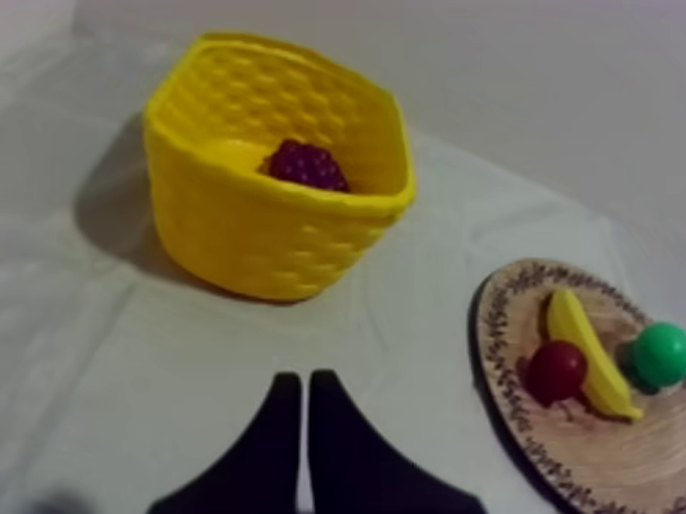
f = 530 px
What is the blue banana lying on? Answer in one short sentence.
The banana is yellow, not blue, and it lies on a round wooden-looking board with a patterned rim.

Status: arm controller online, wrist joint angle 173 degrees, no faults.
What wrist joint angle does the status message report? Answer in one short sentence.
The reported wrist joint angle is 173 degrees.

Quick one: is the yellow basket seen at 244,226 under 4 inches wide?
no

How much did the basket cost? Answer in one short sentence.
I can't tell the basket's price from a photo.

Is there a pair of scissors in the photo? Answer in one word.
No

